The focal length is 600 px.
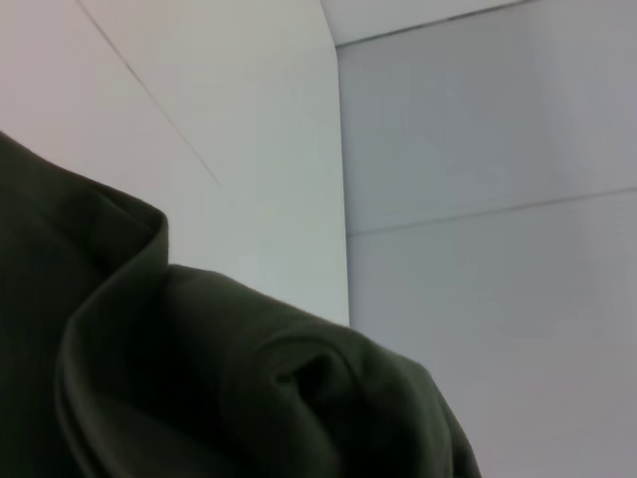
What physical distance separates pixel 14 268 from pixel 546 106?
841 mm

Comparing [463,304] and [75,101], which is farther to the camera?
[463,304]

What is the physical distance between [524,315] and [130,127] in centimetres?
60.6

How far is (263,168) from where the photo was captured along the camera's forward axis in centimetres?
55.9

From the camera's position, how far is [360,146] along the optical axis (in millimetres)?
972

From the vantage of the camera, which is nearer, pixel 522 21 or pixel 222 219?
pixel 222 219

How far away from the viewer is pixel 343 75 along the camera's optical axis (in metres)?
1.04

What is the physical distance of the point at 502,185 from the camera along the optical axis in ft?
2.86

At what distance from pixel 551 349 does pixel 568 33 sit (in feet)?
1.63

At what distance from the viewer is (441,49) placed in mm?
997

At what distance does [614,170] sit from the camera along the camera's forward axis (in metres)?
0.83

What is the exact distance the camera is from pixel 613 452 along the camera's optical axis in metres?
0.69

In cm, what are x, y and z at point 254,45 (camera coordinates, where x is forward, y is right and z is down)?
(59.5, -5.6, -19.3)

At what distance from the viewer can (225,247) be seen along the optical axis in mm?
440

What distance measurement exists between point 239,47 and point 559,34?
0.61 meters

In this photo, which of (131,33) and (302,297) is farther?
(302,297)

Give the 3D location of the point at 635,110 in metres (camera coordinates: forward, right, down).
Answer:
(0.857, 0.453, -0.186)
